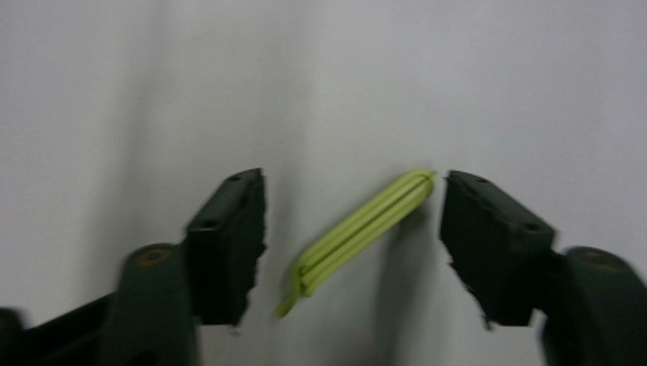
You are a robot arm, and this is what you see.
the pale green clip_width (inches) ... 0.4
length of the pale green clip (inches) ... 2.3
range to the pale green clip (inches) ... 4.2
